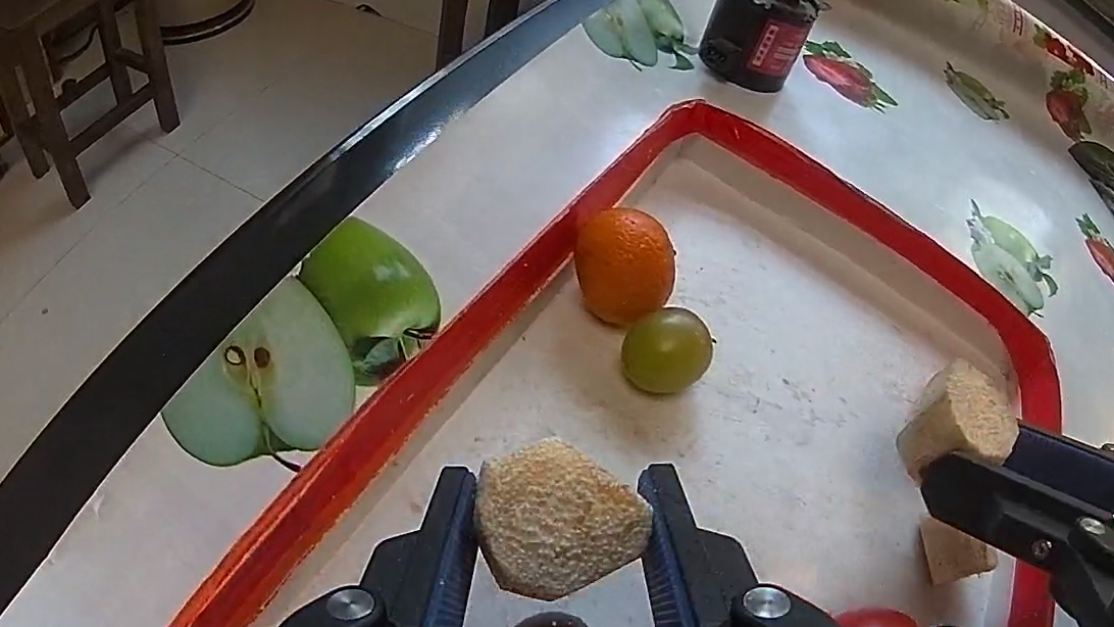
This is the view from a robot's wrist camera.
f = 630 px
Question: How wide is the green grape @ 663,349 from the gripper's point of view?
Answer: around 2.8cm

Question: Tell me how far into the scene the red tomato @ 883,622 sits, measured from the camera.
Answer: around 13.4cm

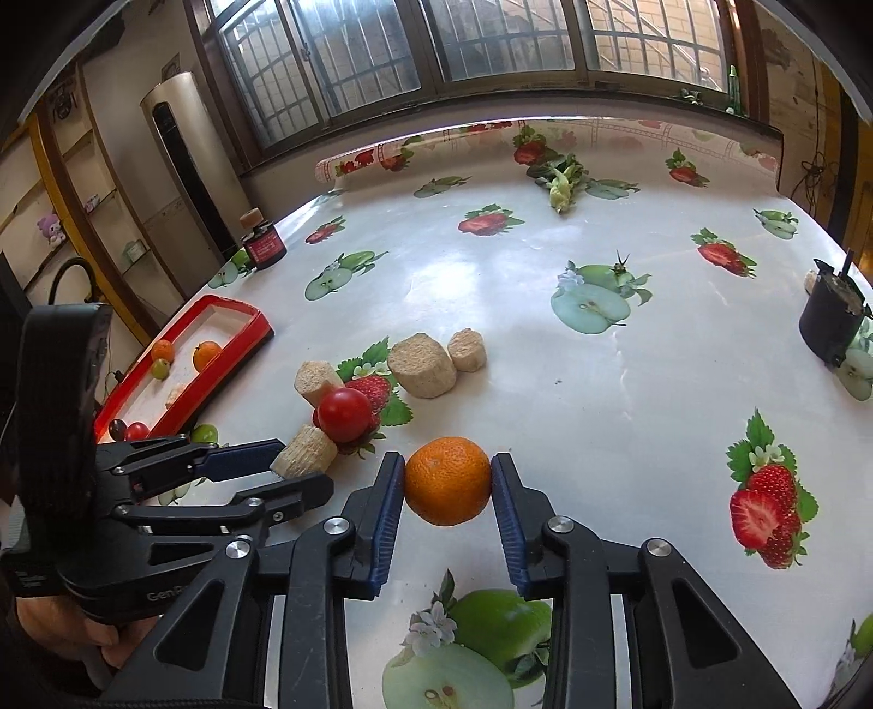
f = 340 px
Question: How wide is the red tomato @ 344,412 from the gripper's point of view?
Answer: around 3.3cm

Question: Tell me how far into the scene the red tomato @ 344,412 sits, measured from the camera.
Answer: around 18.4cm

